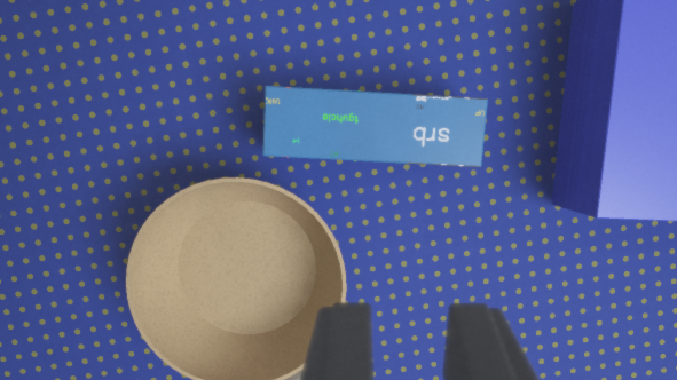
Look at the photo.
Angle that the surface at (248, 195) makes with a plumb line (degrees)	32
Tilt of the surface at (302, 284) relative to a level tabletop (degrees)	0
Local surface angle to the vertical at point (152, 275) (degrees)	25
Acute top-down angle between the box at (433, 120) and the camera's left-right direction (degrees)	3
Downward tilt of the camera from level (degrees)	83
